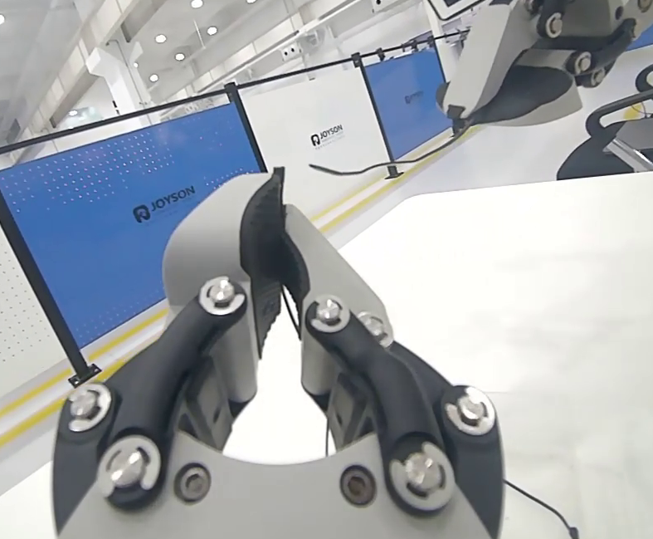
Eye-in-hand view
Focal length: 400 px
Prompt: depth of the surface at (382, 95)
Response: Approximately 337.3 cm.

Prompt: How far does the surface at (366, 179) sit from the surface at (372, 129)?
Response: Approximately 43.5 cm.

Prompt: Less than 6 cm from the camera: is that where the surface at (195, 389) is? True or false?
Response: False.

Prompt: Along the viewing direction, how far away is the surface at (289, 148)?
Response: Approximately 275.4 cm.

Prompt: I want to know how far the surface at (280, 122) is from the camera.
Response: Approximately 268.0 cm.

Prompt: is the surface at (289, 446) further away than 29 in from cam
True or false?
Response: False.

